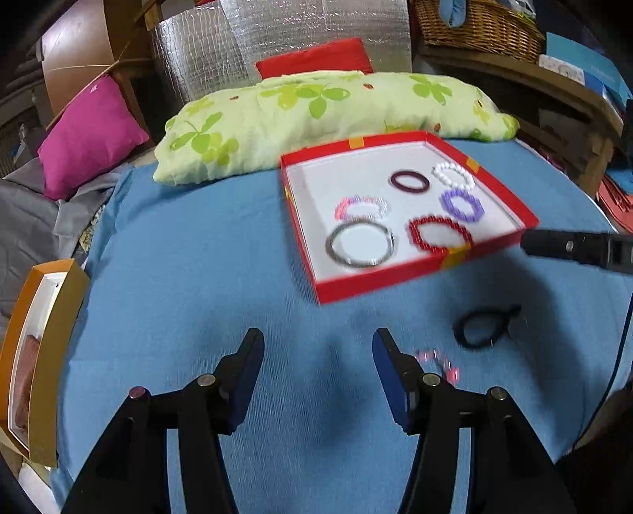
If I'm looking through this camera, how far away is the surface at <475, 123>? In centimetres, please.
35.2 centimetres
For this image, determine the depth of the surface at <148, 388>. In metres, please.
0.172 metres
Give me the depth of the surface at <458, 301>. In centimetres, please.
18.1 centimetres
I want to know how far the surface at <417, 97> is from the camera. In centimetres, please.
32.8 centimetres
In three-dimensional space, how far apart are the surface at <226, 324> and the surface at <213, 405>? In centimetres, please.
14.5 centimetres
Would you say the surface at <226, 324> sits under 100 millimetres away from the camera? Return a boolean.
false
